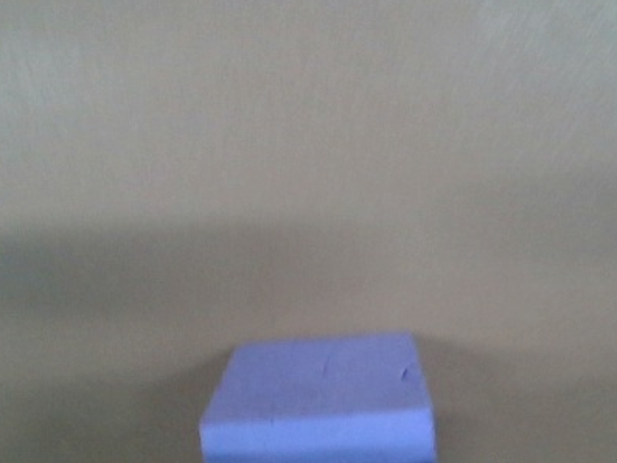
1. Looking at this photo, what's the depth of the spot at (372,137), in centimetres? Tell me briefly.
The depth is 19.8 cm.
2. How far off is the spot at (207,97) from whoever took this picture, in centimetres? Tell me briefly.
Approximately 20.0 cm.
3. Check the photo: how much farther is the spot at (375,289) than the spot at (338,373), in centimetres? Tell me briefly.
The spot at (375,289) sits 3.2 cm further back.
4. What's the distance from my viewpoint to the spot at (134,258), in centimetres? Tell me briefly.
Roughly 21.1 cm from the viewpoint.
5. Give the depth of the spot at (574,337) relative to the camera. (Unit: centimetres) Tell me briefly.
Maybe 20.3 cm.
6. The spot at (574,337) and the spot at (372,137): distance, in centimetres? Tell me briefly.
My estimate is 9.9 cm.
